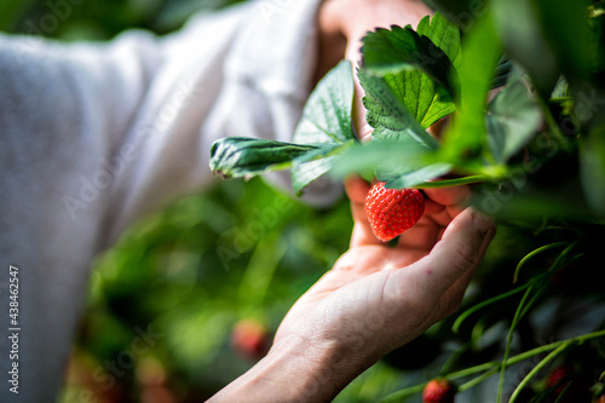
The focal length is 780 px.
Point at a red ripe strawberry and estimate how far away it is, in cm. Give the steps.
Position in the image: (392, 209)
Edges: (368, 217), (424, 200)
Size in pixels = sqrt((424 - 368)**2 + (217 - 200)**2) = 59 px
Actual size ~ 2.7 cm
Depth = focal length * actual size / size in pixels = 780 * 2.7 / 59 = 35.7 cm
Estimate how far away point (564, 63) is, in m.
0.261
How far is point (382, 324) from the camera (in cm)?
36.0
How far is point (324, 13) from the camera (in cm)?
53.1
